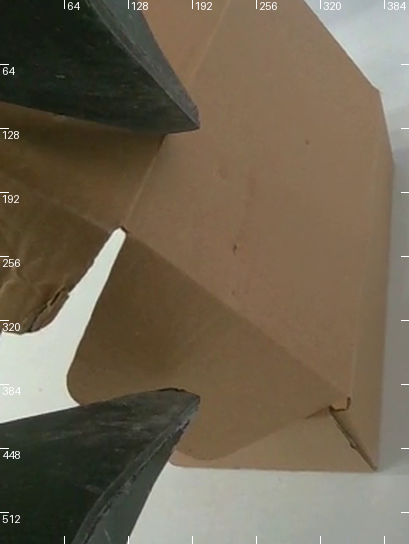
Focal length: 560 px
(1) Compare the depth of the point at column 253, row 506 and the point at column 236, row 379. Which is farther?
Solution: the point at column 253, row 506
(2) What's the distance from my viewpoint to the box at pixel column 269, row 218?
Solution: ~6.9 in
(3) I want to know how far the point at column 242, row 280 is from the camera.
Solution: ~6.2 in
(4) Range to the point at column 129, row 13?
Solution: ~3.8 in
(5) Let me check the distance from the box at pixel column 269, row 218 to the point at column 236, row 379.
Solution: ~2.0 in
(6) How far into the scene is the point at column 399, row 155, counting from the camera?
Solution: ~12.5 in
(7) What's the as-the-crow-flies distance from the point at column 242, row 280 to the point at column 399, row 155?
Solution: ~8.0 in
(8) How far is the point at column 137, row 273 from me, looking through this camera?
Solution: ~5.7 in
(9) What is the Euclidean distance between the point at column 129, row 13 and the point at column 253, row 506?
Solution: ~7.6 in
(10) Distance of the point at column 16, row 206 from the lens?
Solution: ~5.4 in
